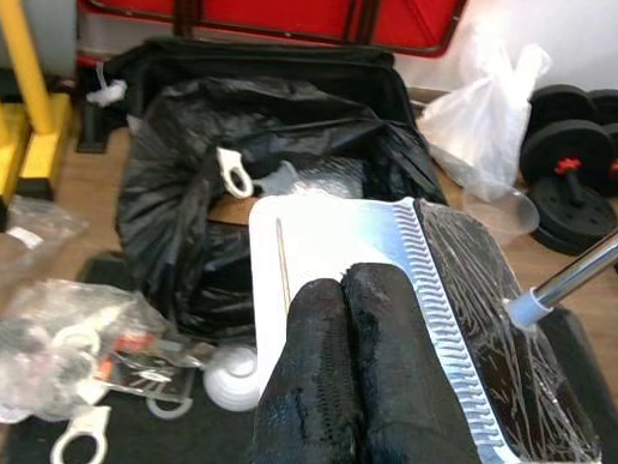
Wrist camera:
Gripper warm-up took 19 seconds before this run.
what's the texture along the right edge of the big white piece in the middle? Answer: It has a row of evenly spaced ridges, like comb teeth.
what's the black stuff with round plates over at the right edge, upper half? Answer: Those look like dumbbells with black weight plates.
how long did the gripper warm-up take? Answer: The gripper warm-up took 19 seconds.
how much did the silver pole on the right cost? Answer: I can't tell what the pole cost from a photo.
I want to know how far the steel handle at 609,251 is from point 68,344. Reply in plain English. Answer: Estimated: 69.3 cm.
